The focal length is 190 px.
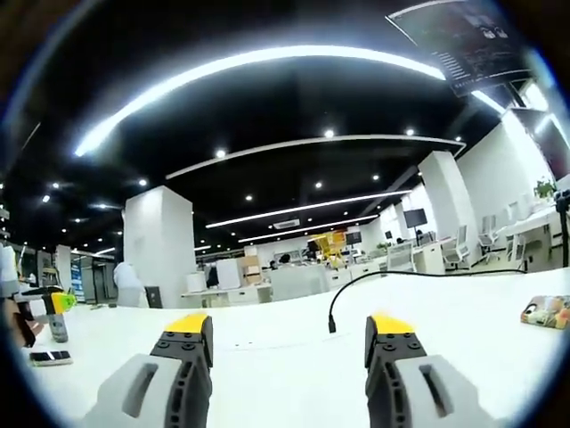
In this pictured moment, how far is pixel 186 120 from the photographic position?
6.739 ft

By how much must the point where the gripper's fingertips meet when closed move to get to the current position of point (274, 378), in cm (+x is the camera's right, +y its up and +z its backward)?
(-3.4, -19.3, -10.9)

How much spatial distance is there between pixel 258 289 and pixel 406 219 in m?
3.236

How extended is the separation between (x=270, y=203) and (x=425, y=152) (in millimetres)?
4439

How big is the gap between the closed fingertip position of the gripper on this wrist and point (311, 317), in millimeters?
505

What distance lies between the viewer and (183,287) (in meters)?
2.776

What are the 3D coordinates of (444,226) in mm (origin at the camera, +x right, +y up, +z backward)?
(3371, 31, -3035)

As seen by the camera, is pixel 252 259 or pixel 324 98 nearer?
pixel 324 98

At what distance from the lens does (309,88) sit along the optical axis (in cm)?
195.8

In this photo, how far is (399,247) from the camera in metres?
2.250

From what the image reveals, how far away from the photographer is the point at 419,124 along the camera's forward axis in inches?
100.59

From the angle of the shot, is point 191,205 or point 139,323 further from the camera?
point 191,205

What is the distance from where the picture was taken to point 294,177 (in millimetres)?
4197

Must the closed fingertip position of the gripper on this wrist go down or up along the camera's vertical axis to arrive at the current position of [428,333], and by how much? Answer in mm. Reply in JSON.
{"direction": "down", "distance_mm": 139}

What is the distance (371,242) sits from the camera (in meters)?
5.541

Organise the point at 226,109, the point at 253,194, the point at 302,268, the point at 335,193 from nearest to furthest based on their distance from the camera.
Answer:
the point at 302,268, the point at 226,109, the point at 253,194, the point at 335,193

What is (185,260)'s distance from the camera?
10.138 ft

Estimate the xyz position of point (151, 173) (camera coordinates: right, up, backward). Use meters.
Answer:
(-2.664, 1.055, -2.863)

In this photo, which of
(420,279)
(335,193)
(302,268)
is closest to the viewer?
(420,279)

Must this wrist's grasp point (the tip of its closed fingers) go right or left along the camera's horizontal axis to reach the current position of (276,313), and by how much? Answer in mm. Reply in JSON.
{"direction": "left", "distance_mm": 60}

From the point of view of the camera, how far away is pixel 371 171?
4.286 m

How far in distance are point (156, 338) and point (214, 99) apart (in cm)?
251.1

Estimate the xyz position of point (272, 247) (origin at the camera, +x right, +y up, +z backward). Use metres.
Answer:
(-0.491, -0.601, -5.633)

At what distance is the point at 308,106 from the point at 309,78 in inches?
20.03

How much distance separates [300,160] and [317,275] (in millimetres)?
2728

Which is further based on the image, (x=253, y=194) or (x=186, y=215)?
(x=253, y=194)

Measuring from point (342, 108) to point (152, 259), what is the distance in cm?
374.2
